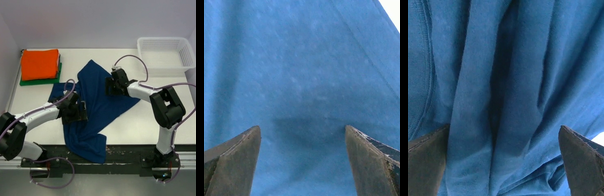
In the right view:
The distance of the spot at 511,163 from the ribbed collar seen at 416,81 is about 0.095 meters.
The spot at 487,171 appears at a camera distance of 0.148 meters.
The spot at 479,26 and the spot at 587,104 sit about 0.135 meters from each other.
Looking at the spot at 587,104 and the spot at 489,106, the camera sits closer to the spot at 489,106.
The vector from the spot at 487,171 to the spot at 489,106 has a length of 0.059 meters.
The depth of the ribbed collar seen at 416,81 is 0.118 meters.
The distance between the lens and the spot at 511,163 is 0.146 meters.
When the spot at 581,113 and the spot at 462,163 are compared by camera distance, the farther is the spot at 581,113.
